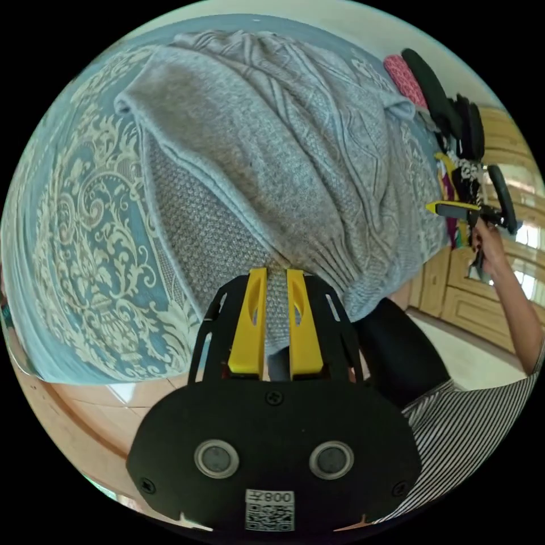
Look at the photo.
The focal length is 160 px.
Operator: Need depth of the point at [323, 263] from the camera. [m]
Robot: 0.229 meters.
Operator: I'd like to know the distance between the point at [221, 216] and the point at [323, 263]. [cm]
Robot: 15.5 centimeters.
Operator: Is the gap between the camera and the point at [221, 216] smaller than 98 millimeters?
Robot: Nope.
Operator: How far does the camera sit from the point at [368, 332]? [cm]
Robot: 33.9 centimeters.
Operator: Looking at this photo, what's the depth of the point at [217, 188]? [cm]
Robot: 15.7 centimeters.
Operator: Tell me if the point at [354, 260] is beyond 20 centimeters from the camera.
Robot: Yep.
